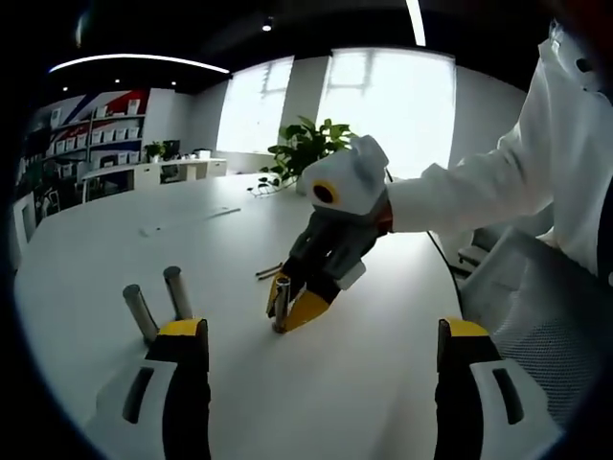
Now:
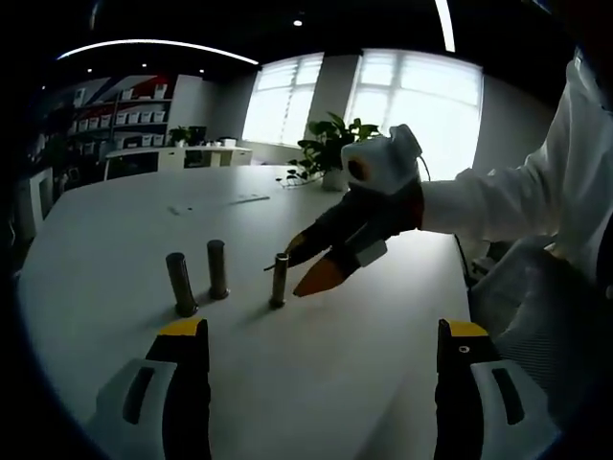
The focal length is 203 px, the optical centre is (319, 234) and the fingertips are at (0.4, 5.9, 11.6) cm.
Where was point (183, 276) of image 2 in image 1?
[143, 309]
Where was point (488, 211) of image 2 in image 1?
[458, 203]
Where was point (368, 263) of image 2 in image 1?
[349, 285]
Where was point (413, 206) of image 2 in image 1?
[383, 217]
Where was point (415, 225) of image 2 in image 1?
[387, 230]
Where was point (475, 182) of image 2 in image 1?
[442, 176]
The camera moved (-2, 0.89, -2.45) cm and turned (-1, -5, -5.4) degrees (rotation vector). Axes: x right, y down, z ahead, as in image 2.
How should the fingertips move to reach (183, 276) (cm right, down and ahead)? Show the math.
In image 1: (143, 309)
Lens distortion: too large to triangulate
Estimated depth ≈ 15.3 cm
Right of the camera ≈ -12.4 cm
Down from the camera ≈ 3.9 cm
Offset = (right, down, depth) - fingertips = (-12.4, 3.9, 15.3) - (0.4, 5.9, 11.6) = (-12.8, -2.0, 3.7) cm
Between the fingers? no
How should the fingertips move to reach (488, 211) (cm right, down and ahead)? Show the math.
In image 1: (458, 203)
Lens distortion: too large to triangulate
Estimated depth ≈ 18.6 cm
Right of the camera ≈ 20.9 cm
Down from the camera ≈ -2.8 cm
Offset = (right, down, depth) - fingertips = (20.9, -2.8, 18.6) - (0.4, 5.9, 11.6) = (20.5, -8.7, 7.0) cm
Between the fingers? no
